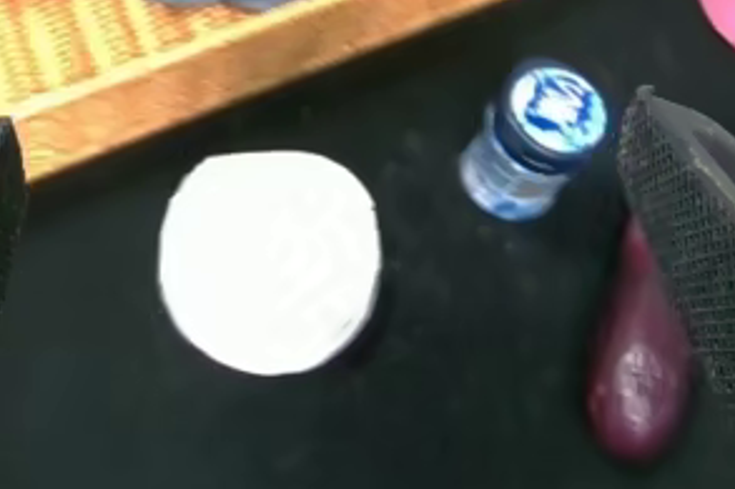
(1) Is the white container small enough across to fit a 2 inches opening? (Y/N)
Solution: N
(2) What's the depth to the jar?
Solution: Around 13.4 inches
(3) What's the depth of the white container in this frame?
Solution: Around 14.9 inches
